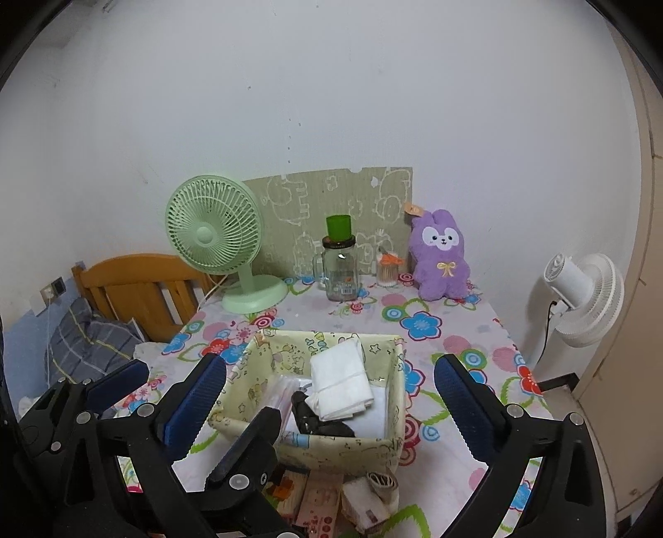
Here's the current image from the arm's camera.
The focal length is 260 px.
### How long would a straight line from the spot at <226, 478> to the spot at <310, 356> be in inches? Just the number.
10.9

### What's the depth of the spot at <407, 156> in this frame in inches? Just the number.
21.3

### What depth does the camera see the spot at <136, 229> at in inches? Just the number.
27.4

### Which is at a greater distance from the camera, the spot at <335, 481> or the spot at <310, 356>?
spot at <310, 356>

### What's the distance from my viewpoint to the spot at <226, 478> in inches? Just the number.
2.5

